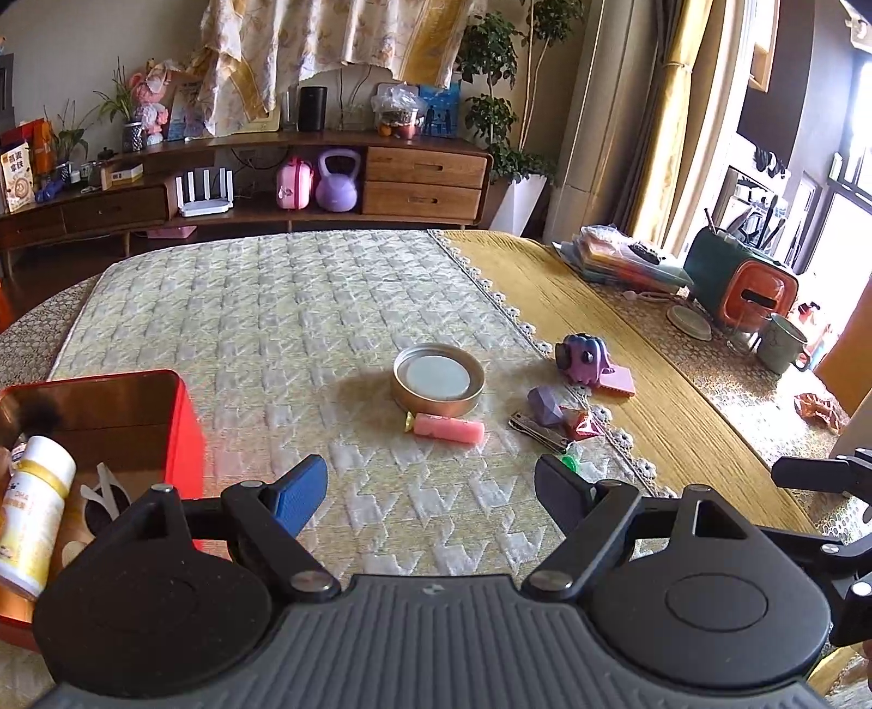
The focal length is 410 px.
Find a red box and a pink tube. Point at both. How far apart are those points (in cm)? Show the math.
Red box: pixel (134, 422), depth ≈ 24.6 cm
Pink tube: pixel (431, 427), depth ≈ 30.0 cm
Difference across the image ≈ 22.3 cm
Depth difference = 30.0 − 24.6 = 5.4 cm
Distance = √(difference across the image² + depth difference²) = √(22.3² + 5.4²) = 22.9 cm
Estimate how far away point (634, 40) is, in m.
1.154
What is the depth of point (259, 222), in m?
1.505
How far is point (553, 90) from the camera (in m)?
1.497
